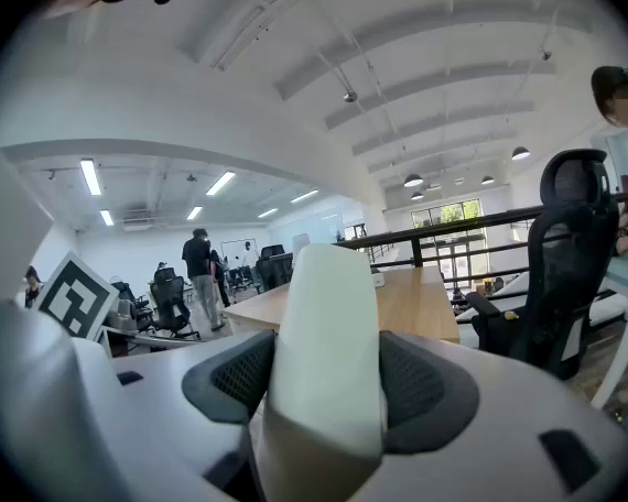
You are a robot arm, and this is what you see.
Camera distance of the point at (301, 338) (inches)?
3.2 inches
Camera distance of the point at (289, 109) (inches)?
96.7 inches
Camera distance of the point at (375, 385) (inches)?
2.6 inches
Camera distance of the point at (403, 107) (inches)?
105.5 inches
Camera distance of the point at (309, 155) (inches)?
110.1 inches
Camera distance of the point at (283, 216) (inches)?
253.4 inches
